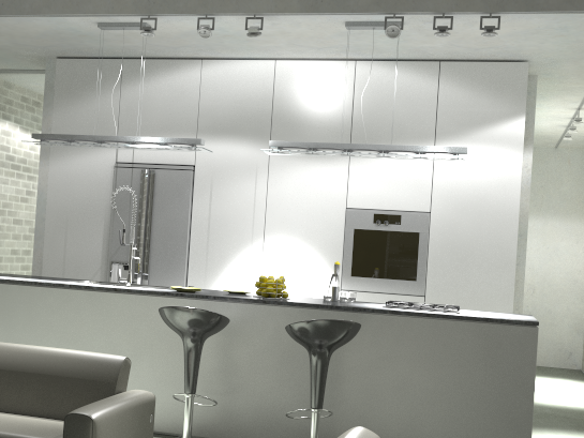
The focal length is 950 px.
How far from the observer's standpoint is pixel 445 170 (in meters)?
8.03

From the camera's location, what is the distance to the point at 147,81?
8577mm

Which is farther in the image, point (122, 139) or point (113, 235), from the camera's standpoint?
point (113, 235)

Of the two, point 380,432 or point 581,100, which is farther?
point 581,100

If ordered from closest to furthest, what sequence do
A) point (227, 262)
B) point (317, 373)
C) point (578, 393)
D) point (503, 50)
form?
point (317, 373)
point (503, 50)
point (227, 262)
point (578, 393)

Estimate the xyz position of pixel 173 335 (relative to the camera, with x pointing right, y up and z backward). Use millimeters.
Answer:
(-813, -799, -6435)

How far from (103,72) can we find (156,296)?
299 cm

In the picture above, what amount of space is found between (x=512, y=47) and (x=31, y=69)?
15.6 ft

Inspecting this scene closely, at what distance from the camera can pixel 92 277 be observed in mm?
8588

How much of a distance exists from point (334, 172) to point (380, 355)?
241 centimetres

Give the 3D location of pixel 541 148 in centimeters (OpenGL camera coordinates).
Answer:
(341, 97, -1345)

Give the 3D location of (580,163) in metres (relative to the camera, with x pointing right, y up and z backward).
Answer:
(3.90, 0.75, -13.34)

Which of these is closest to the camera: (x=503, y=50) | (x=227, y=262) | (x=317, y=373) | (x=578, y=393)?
(x=317, y=373)

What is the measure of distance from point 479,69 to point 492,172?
0.86 meters

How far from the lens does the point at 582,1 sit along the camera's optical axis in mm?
6426

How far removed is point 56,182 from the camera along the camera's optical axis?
343 inches

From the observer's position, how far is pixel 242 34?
24.7 feet

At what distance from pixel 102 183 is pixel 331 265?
224 centimetres

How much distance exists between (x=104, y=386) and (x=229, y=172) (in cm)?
390

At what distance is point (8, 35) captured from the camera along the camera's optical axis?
314 inches

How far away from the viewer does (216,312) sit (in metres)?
6.38

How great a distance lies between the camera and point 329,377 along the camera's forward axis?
621cm

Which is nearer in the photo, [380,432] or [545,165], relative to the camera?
[380,432]
